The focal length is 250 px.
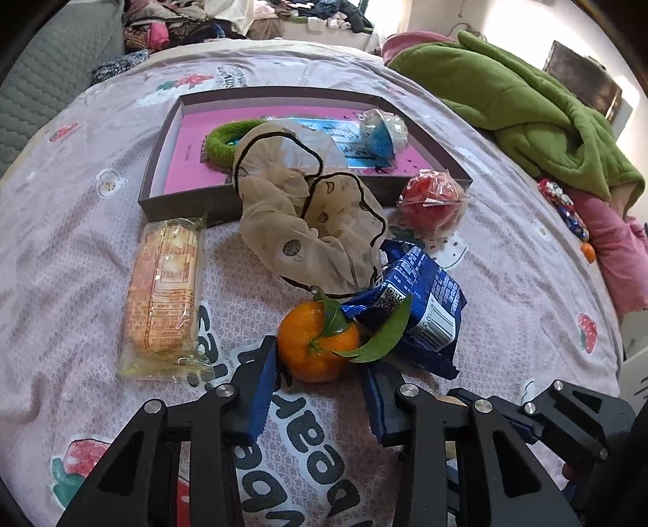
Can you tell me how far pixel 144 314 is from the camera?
0.099 m

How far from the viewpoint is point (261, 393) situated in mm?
82

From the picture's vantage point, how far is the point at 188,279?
0.116m

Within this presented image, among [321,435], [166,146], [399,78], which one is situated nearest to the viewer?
[321,435]

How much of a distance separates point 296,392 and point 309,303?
45mm

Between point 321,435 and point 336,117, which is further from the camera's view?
point 336,117

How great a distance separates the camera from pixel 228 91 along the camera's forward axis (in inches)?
9.62

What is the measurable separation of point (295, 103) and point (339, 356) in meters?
0.337

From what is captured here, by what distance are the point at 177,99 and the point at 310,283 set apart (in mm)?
298

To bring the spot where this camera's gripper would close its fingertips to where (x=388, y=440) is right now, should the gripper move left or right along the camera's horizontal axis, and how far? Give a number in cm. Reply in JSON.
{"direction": "right", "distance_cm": 2.2}

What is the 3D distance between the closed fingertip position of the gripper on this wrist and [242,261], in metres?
0.068

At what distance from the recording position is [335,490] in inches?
3.22

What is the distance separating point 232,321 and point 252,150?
0.090 m

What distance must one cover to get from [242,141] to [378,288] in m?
0.098

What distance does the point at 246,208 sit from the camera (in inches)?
4.48

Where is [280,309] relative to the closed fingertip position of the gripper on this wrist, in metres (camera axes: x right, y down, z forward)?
(-0.021, -0.018, 0.005)

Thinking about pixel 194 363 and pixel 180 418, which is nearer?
pixel 180 418

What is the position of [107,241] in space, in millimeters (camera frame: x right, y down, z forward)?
(-151, -26, 129)

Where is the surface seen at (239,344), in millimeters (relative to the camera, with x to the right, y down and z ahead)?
(-42, 35, 123)

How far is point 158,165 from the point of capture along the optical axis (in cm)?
16.2

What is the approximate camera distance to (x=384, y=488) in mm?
83

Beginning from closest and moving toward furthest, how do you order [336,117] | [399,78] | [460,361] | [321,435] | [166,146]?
[321,435]
[460,361]
[166,146]
[336,117]
[399,78]

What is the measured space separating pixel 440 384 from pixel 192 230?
0.166m

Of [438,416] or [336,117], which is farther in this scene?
[336,117]

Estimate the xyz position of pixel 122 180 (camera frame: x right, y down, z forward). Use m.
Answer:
(-0.183, -0.091, 0.165)

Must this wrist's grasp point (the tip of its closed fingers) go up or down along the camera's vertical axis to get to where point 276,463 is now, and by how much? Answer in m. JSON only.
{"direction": "down", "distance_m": 0.049}

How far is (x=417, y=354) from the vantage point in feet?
0.368
